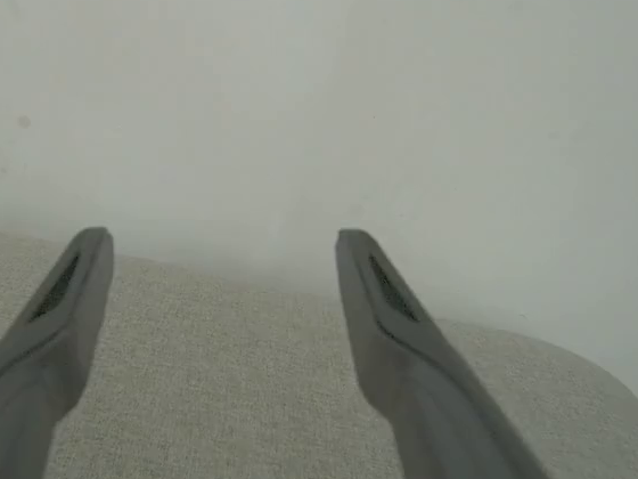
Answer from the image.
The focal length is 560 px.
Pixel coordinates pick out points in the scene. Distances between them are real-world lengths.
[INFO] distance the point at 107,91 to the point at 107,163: 61 millimetres
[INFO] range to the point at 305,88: 390 millimetres
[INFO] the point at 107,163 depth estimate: 419 millimetres
